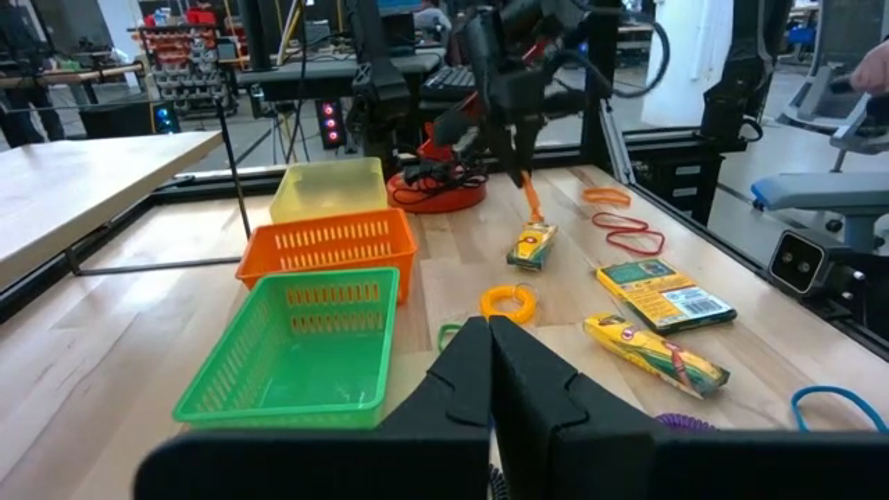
Input: Someone sees this photo reflected in a mirror. Which half, right or left, should they look at to find the part of the green tray seen at x=295, y=370?
Output: right
Input: Moving sideways, through which edge could the yellow crayon box seen at x=636, y=345 leave the frame only after the longer trip: right or left?
Output: left
